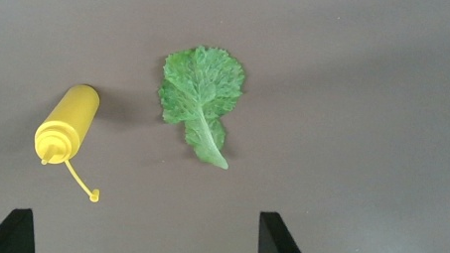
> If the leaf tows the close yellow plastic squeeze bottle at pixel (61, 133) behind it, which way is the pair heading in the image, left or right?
Right
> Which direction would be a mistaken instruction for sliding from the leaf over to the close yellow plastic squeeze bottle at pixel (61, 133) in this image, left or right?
Right
